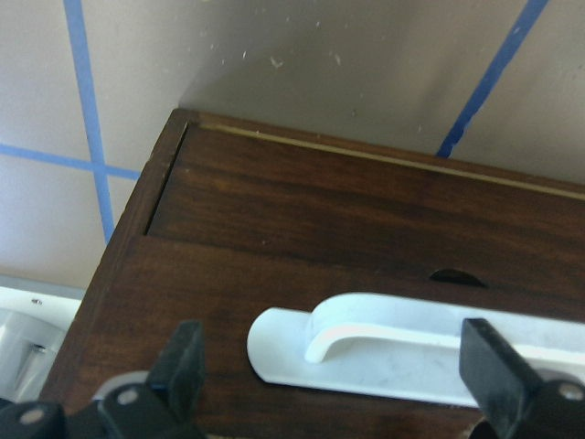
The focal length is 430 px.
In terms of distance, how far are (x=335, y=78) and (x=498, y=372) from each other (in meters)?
0.192

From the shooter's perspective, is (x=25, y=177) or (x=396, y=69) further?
(x=25, y=177)

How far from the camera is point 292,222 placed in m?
0.229

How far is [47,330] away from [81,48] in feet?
1.239

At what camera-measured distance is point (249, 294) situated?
0.187 metres

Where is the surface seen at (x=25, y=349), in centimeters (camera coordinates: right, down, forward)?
(-30.8, 14.7, 47.7)

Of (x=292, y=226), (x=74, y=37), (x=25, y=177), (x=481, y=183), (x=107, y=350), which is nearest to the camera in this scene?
(x=107, y=350)

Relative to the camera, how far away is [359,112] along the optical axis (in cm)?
27.3

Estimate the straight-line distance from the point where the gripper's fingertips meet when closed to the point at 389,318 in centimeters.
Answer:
2.3

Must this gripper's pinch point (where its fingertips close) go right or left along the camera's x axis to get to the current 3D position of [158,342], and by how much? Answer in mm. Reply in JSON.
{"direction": "left", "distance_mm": 67}

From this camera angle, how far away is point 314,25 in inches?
9.18

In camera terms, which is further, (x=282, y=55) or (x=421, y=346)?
(x=282, y=55)

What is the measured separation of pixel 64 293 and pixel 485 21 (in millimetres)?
459

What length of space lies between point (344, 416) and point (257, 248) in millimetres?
88

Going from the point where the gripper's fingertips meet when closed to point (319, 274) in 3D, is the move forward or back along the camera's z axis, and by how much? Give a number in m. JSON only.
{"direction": "forward", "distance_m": 0.041}

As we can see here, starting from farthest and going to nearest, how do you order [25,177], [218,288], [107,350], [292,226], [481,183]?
[25,177], [481,183], [292,226], [218,288], [107,350]

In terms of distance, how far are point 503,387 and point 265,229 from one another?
13.7 cm

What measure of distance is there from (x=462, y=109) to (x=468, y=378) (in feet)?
0.601

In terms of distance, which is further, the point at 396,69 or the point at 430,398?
the point at 396,69

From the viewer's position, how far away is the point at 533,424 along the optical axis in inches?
3.15

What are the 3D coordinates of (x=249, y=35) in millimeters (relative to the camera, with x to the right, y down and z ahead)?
(-29, -103, 240)

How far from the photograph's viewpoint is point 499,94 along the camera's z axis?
0.843ft

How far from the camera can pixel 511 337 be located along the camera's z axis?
173mm

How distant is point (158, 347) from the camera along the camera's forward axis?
166mm

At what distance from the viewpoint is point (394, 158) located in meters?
0.281

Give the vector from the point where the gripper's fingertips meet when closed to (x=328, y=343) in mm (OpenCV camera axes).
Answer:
(-1, 8, 2)

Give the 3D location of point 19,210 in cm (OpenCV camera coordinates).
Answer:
(-24.0, -0.7, 36.5)
